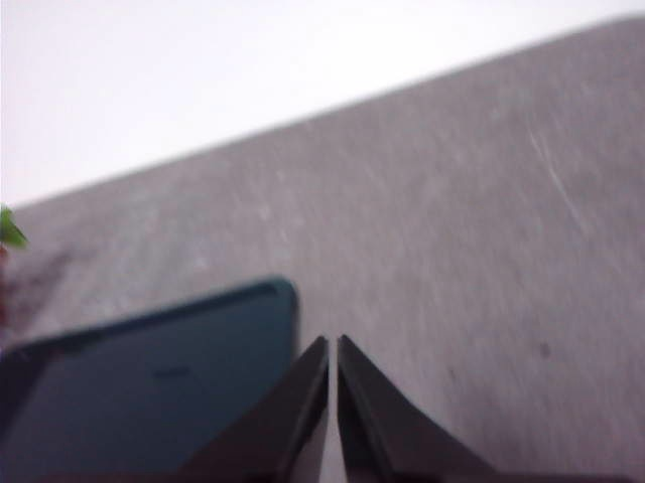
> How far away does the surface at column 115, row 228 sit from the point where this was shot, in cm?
57 centimeters
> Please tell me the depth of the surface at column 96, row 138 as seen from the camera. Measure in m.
0.72 meters
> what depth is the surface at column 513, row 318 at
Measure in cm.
28 centimeters
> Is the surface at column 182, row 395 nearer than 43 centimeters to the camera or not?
yes
